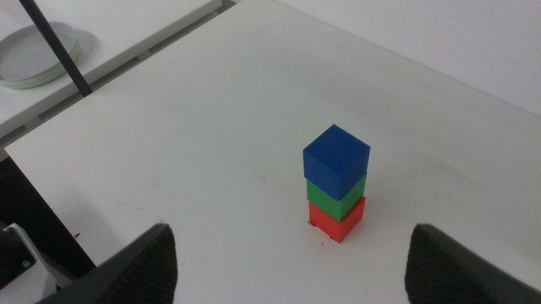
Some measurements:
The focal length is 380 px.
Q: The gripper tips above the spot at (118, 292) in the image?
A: Yes.
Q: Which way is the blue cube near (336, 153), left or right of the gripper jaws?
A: Right, no doubt.
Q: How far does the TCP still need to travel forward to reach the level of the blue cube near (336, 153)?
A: Around 10.5 inches to go.
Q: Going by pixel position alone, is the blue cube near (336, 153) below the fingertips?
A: No.
